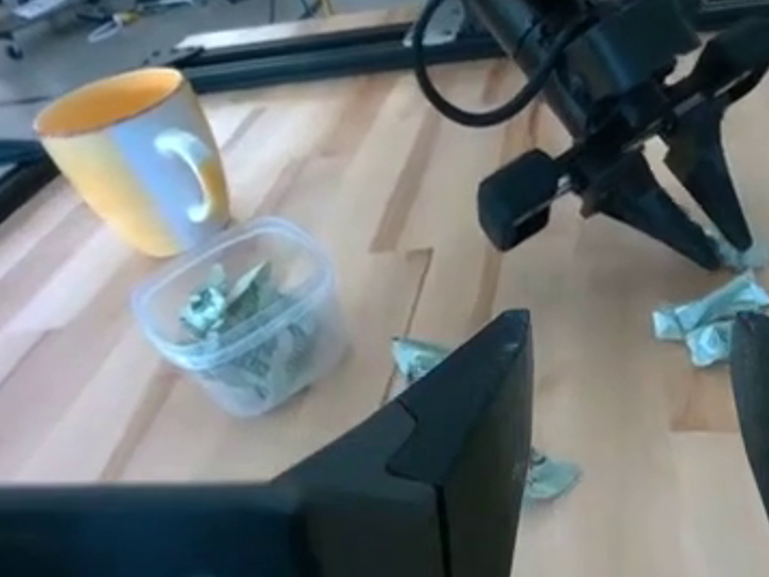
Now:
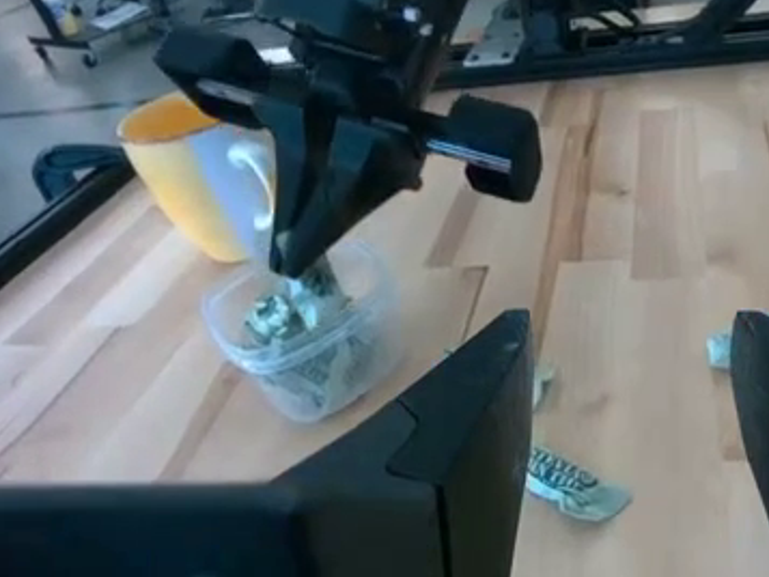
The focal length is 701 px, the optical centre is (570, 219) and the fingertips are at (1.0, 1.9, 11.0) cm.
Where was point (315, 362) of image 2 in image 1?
[256, 354]
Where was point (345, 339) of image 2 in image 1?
[286, 328]
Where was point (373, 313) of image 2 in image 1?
[314, 301]
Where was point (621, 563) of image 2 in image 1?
[572, 539]
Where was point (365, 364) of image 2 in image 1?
[308, 354]
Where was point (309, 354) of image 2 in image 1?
[248, 345]
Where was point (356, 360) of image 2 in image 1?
[299, 350]
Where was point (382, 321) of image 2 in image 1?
[324, 309]
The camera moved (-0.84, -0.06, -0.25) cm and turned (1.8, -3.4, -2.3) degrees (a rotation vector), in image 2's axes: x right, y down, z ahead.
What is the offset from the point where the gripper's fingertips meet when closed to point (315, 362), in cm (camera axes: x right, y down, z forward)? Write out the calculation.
Match in image 1: (256, 354)
Lens distortion: small, but there's too little parallax to triangulate reliably
Depth: about 32.0 cm
Right of the camera = (x - centre x) * depth / focal length = (315 - 570) * 32.0 / 701 = -11.6 cm
Down from the camera = (y - centre y) * depth / focal length = (362 - 219) * 32.0 / 701 = 6.5 cm
From the fingertips = (right, down, depth) - fingertips = (-11.6, 6.5, 32.0) - (1.0, 1.9, 11.0) = (-12.6, 4.6, 21.0) cm
Is that point where the fingertips would close? no
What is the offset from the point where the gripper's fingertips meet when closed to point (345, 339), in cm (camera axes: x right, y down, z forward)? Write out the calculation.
Match in image 1: (286, 328)
Lens distortion: small, but there's too little parallax to triangulate reliably
Depth: about 32.2 cm
Right of the camera = (x - centre x) * depth / focal length = (345 - 570) * 32.2 / 701 = -10.3 cm
Down from the camera = (y - centre y) * depth / focal length = (339 - 219) * 32.2 / 701 = 5.5 cm
From the fingertips = (right, down, depth) - fingertips = (-10.3, 5.5, 32.2) - (1.0, 1.9, 11.0) = (-11.3, 3.6, 21.2) cm
Is that point where the fingertips would close? no
